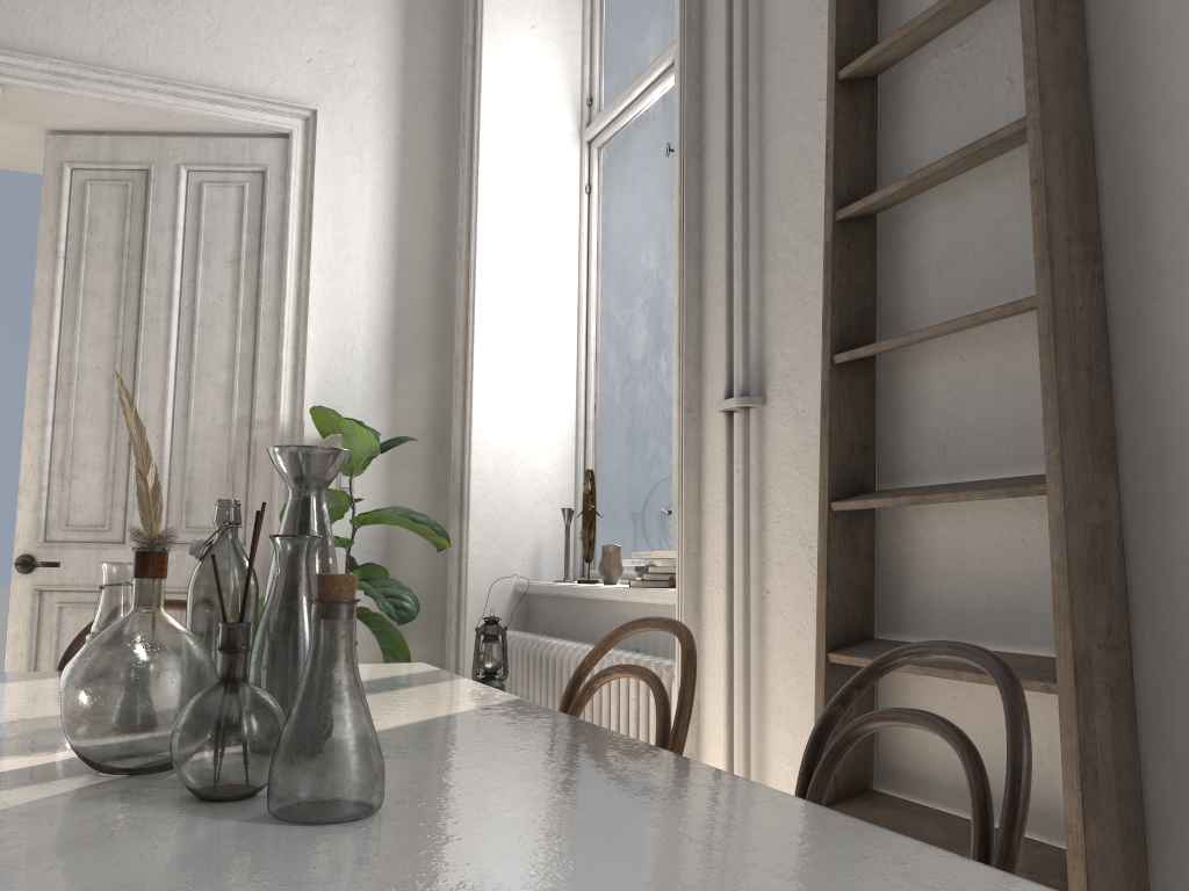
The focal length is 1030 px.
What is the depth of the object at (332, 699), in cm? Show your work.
Opposite edges: (325, 574), (325, 824)
Real size: about 22.6 cm
Size in pixels = 824 - 574 = 250 px
Distance from the camera = focal length * real size / size in pixels = 1030 * 22.6 / 250 = 93.1 cm
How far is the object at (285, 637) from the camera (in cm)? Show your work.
Opposite edges: (313, 536), (285, 717)
Real size: about 21.9 cm
Size in pixels = sqrt((313 - 285)^2 + (717 - 536)^2) = 183 px
Distance from the camera = focal length * real size / size in pixels = 1030 * 21.9 / 183 = 123.3 cm
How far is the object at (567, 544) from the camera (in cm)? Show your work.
Opposite edges: (567, 507), (567, 582)
Real size: about 28.7 cm
Size in pixels = 582 - 507 = 75 px
Distance from the camera = focal length * real size / size in pixels = 1030 * 28.7 / 75 = 394.1 cm
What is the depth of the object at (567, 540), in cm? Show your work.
Opposite edges: (567, 507), (567, 582)
Real size: about 29.6 cm
Size in pixels = 582 - 507 = 75 px
Distance from the camera = focal length * real size / size in pixels = 1030 * 29.6 / 75 = 406.5 cm
